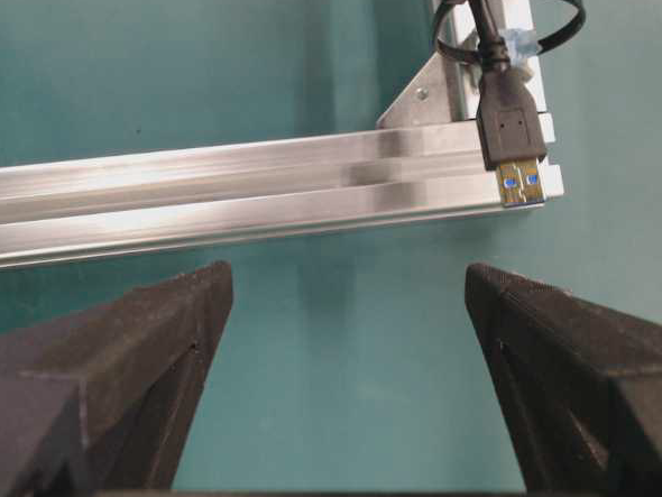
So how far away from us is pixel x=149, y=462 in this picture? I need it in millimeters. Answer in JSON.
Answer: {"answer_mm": 109}
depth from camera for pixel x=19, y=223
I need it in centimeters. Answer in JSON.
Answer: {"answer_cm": 22.9}
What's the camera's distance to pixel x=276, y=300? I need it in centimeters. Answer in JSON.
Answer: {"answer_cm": 26.1}
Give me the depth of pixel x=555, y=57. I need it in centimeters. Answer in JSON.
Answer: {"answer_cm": 28.4}
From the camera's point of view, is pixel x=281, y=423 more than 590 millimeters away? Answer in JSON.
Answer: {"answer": false}
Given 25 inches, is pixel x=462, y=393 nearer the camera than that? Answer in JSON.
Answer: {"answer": true}
